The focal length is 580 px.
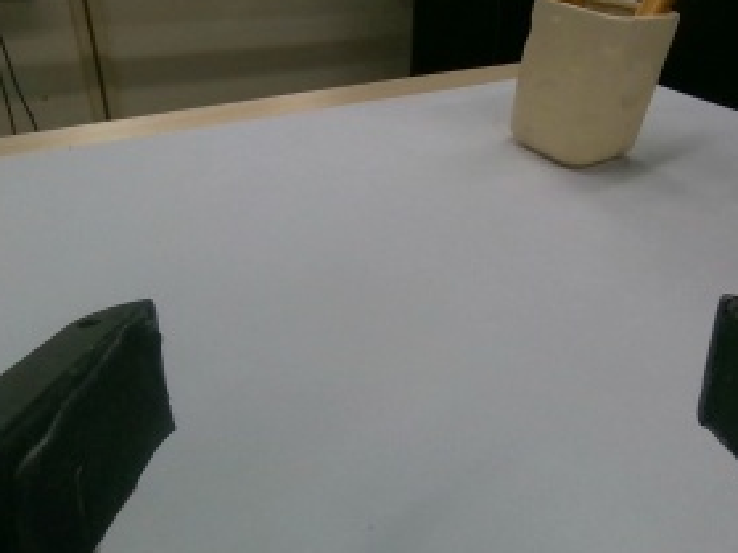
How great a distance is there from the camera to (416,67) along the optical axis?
4.924 ft

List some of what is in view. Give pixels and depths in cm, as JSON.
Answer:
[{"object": "cream square cup", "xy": [588, 78], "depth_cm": 39.5}]

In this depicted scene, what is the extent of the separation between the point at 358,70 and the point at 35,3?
2.957ft

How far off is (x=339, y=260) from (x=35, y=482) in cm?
25.2

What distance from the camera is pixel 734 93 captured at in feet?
2.906

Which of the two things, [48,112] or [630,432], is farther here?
[48,112]

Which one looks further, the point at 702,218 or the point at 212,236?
the point at 702,218

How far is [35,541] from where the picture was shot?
62 millimetres

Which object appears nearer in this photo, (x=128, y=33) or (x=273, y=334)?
(x=273, y=334)

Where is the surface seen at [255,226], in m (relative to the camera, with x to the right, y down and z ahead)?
(-0.066, -0.029, 0.334)

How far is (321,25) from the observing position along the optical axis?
166.3cm

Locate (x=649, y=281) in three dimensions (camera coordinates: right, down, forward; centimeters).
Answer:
(15.6, 0.3, 31.7)

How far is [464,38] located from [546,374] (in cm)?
125.2

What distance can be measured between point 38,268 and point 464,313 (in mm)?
212

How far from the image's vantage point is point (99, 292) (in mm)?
274

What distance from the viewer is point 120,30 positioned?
53.73 inches

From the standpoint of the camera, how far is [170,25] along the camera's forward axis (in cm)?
142.8

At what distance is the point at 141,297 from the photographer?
0.899 feet
